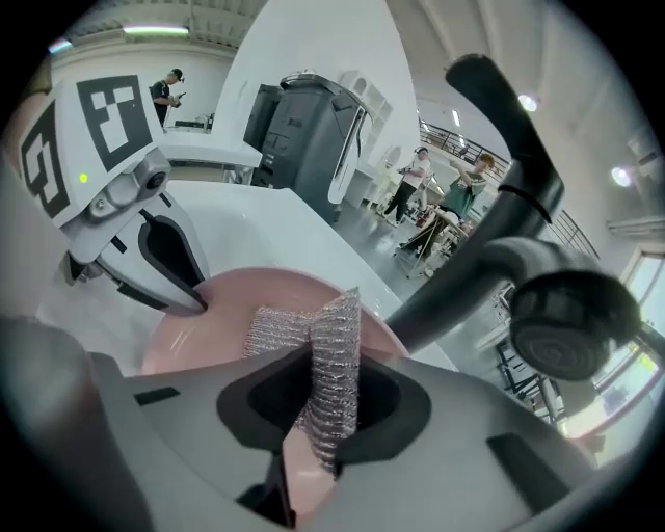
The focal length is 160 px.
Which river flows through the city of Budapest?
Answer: The Danube flows through Budapest.
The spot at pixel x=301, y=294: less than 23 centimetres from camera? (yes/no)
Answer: Yes.
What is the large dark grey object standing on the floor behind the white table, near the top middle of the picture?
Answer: It looks like a dark grey wheeled bin.
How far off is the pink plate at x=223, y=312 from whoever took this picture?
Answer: 13.0 centimetres.
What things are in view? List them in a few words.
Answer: Grippers, pink plate, silvery cloth, white table, grey bin, black curved arm, people
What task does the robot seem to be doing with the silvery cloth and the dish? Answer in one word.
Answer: Cleaning
